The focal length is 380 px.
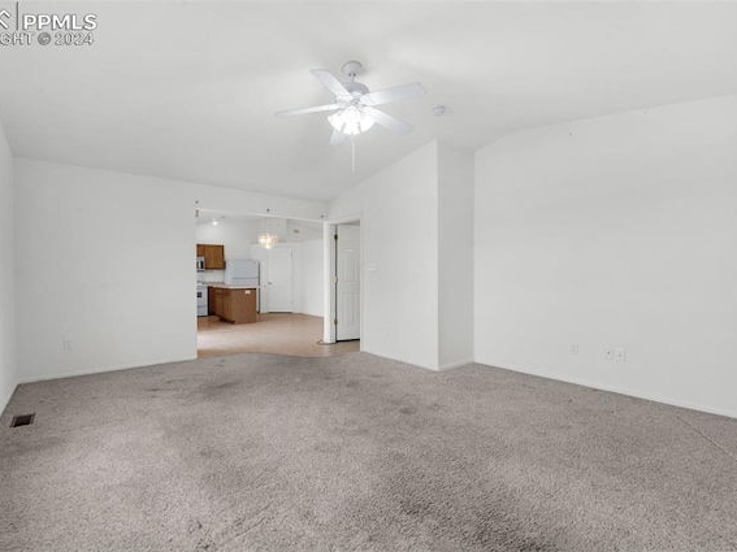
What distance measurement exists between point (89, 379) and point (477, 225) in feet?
15.8

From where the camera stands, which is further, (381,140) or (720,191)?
(381,140)

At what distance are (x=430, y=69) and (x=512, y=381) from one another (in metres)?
3.14

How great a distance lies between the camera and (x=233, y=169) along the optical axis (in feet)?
15.0

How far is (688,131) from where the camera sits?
3.48m

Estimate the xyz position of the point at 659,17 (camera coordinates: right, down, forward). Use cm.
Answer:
(176, -157, 242)

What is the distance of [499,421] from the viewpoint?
3.06 metres

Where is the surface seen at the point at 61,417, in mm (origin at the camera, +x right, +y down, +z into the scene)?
(-2435, 1124, 2927)

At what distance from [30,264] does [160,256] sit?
1242 millimetres

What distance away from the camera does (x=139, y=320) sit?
4487mm

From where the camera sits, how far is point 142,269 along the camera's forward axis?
4.49m

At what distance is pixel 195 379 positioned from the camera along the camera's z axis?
4020 millimetres

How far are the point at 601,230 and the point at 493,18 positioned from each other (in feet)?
8.12

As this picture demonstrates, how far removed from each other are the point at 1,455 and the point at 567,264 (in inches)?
196

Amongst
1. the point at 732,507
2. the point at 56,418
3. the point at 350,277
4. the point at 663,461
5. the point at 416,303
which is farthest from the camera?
the point at 350,277

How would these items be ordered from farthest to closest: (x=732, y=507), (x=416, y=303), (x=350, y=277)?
(x=350, y=277), (x=416, y=303), (x=732, y=507)

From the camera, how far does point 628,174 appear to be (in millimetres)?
3792

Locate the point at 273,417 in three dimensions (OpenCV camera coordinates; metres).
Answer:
(-0.76, 1.13, 3.02)

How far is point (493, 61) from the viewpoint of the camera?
2.90m

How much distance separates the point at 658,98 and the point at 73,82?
15.3 ft

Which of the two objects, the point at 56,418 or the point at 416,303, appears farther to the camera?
the point at 416,303

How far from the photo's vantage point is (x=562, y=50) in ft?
9.05

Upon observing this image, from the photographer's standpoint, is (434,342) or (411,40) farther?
(434,342)
